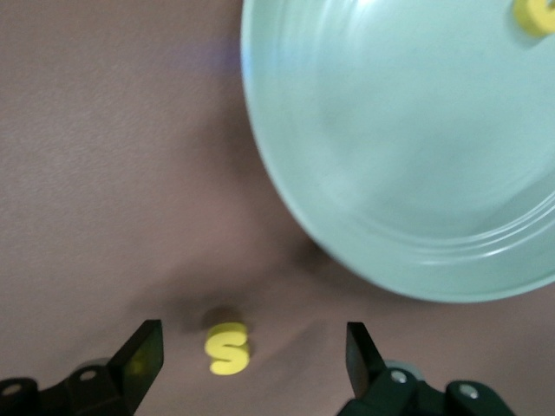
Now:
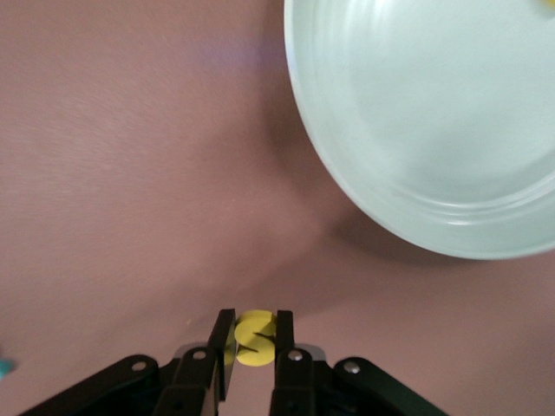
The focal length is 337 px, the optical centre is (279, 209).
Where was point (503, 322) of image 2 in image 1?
[487, 359]
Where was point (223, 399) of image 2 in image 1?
on the gripper
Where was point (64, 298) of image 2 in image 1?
[12, 345]
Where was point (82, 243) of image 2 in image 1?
[32, 286]
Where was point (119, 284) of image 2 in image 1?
[74, 328]
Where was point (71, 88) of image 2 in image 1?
[13, 121]
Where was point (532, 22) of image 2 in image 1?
[511, 50]
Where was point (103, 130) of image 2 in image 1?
[51, 165]
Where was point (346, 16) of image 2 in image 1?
[313, 44]
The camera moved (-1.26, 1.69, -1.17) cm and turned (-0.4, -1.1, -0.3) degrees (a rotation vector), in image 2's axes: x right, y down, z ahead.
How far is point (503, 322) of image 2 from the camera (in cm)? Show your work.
Same point in image 1: (487, 359)
Lens distortion: small
Without the rotation = (487, 359) rotated by (0.4, 1.1, 0.3) degrees = (495, 359)
Disparity in y = 359 − 322 = 37 px
Pixels from centre = 359 − 209 = 150 px
Depth = (focal length × move down − pixels from centre × move ahead) ÷ disparity = (337 × 1.69 − 150 × (-1.17)) ÷ 37 = (569.53 − (-175.5)) ÷ 37 = 745.03 ÷ 37 = 20.1 cm
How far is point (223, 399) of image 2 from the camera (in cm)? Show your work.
Same point in image 1: it moves with the camera, so can't triangulate
Depth by eye ≈ 13.0 cm
